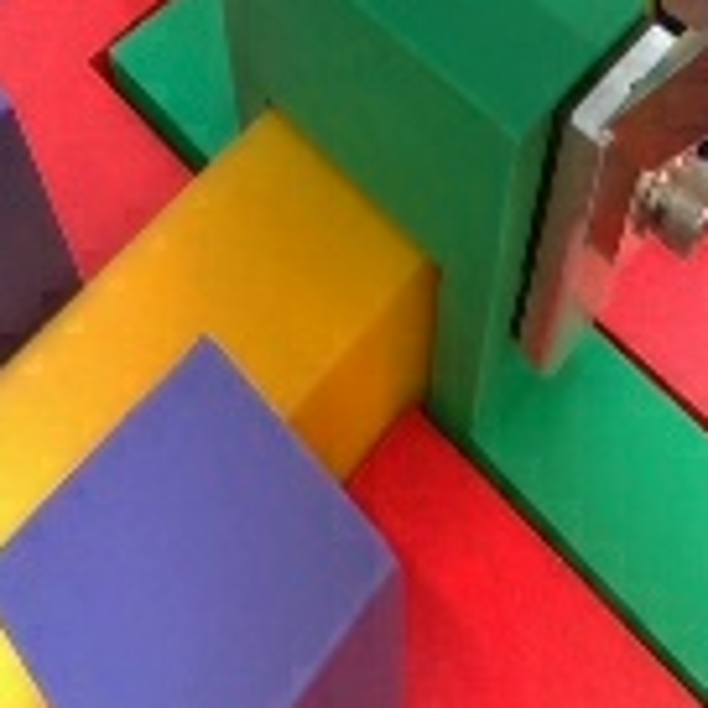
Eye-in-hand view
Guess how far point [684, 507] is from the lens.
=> about 13.5 cm
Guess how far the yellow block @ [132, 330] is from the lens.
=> about 12.3 cm
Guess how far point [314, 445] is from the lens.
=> about 12.8 cm
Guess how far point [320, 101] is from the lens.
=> about 12.3 cm
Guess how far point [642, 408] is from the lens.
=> about 14.2 cm
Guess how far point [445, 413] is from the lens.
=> about 14.6 cm
